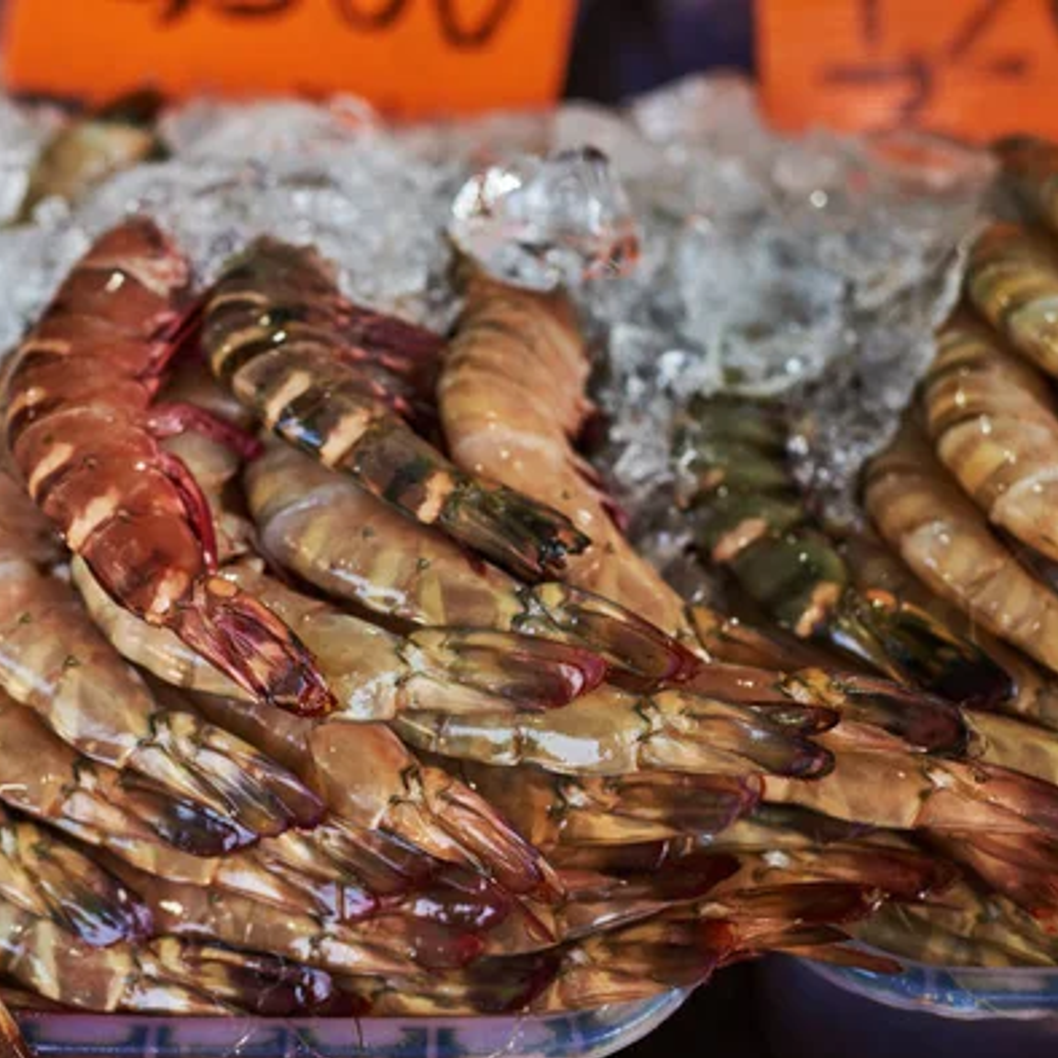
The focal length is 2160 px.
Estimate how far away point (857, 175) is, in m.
0.758
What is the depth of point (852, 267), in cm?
68.6
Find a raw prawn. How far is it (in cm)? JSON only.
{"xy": [127, 463], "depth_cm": 57.4}
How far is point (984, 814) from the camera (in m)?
0.543
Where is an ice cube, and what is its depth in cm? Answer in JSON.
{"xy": [546, 218], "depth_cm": 65.4}
